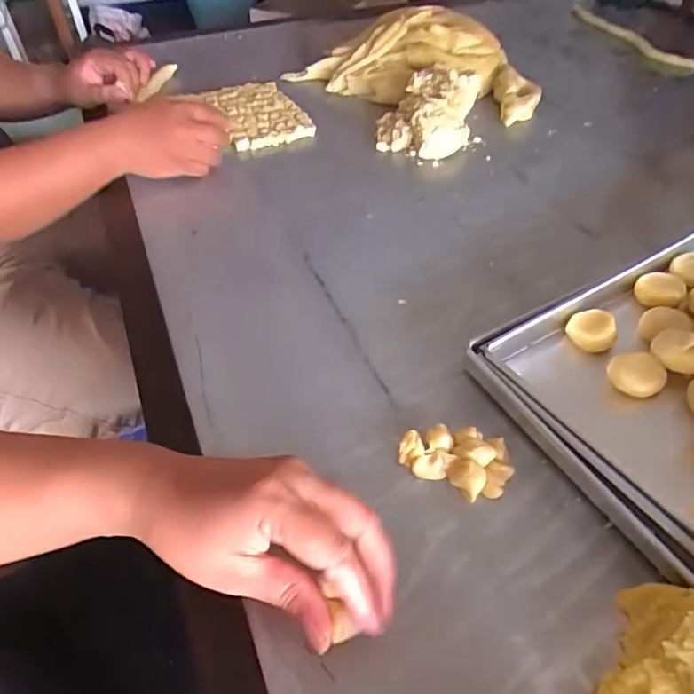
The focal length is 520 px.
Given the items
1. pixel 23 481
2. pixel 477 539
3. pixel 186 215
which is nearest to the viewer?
pixel 23 481

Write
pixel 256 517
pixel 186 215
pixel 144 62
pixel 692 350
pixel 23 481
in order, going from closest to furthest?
pixel 256 517 → pixel 23 481 → pixel 692 350 → pixel 186 215 → pixel 144 62

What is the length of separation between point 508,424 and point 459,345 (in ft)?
0.272

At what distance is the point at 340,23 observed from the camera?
1.087 m

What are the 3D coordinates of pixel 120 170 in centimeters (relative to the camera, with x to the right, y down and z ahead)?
(-27.4, -21.3, 62.7)

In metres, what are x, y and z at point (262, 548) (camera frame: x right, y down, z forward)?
(-0.046, 0.110, 0.283)

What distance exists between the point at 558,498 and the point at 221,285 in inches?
13.84

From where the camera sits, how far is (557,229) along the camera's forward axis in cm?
57.2

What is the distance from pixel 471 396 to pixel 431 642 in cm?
19.0

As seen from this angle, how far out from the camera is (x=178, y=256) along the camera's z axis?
0.542 m

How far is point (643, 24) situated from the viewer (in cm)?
114.9

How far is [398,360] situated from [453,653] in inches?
8.85

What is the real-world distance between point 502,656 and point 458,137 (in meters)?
0.593

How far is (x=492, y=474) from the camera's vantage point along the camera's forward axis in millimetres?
373

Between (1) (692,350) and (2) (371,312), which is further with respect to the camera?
(2) (371,312)

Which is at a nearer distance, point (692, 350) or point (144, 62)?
point (692, 350)

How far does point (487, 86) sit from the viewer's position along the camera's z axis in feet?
2.632

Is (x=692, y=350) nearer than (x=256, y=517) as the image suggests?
No

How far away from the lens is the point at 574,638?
313 mm

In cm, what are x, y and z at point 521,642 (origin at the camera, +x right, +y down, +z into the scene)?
(10.5, 17.9, 31.4)

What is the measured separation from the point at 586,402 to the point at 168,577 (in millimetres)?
367

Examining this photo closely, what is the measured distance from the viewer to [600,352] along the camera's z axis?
43.8cm

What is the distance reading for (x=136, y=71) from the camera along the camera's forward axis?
699 millimetres
